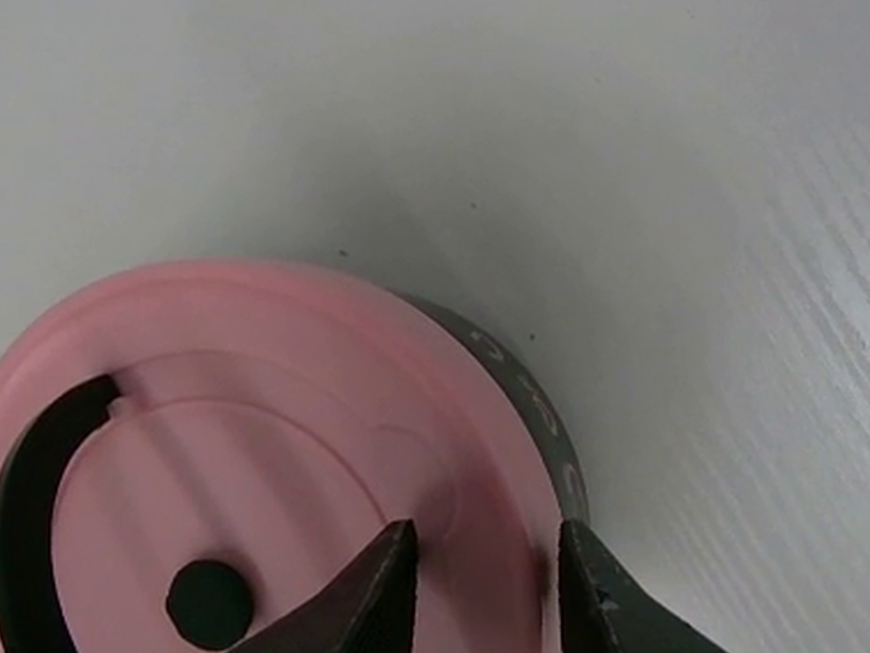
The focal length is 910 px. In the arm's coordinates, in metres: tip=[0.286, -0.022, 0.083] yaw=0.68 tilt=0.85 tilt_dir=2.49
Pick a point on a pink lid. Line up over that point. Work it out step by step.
Pink lid: at (298, 409)
Spot straight below the gripper: (482, 534)
Gap right in the picture ≈ -0.031 m
Gap up in the picture ≈ 0.020 m
Picture right, in the arm's axes = (cos(yaw), sin(yaw)) = (cos(0.68), sin(0.68)) = (0.778, 0.629)
Picture up, in the arm's axes = (-sin(yaw), cos(yaw)) = (-0.629, 0.778)
Move = gap right · picture right + gap up · picture up = -0.031 · (0.778, 0.629) + 0.020 · (-0.629, 0.778) = (-0.037, -0.004) m
Goal = tip + move = (0.286, -0.022) + (-0.037, -0.004) = (0.249, -0.026) m
Distance to move = √((-0.037)² + (-0.004)²) = 0.037 m
Lined up before moving (within 0.02 m)? 0.037 ≥ 0.02, so no
